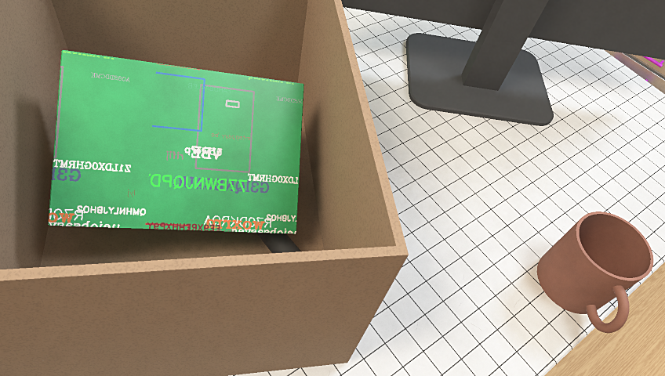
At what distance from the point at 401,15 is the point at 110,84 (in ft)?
1.335

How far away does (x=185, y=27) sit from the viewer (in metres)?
0.607

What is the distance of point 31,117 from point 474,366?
50.2 centimetres

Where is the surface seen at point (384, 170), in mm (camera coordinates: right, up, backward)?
(37, 12, -351)

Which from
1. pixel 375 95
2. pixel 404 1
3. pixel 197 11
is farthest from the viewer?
pixel 375 95

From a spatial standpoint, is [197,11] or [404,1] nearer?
[197,11]

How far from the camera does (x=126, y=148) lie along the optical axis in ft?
1.482

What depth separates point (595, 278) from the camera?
0.504 metres

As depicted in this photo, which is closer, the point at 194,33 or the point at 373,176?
the point at 373,176

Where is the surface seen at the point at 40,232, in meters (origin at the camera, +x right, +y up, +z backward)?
(-0.292, -0.044, -0.499)

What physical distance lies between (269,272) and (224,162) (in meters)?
0.204

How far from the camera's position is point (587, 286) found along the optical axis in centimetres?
51.7

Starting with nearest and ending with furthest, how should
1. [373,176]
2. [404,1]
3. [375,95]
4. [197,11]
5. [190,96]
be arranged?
[373,176] < [190,96] < [197,11] < [404,1] < [375,95]

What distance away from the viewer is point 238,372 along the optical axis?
461 millimetres

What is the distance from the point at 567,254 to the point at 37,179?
547 millimetres

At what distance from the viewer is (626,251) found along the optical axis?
1.797 feet

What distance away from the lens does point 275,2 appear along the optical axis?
0.599 metres

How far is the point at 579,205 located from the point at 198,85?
50.2 centimetres

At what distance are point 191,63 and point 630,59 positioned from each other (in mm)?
1697

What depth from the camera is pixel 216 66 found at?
66.3cm

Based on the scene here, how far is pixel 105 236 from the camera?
52.5 centimetres

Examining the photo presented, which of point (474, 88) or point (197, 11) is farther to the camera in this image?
point (474, 88)

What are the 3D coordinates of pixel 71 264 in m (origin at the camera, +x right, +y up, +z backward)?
(-0.262, -0.077, -0.502)
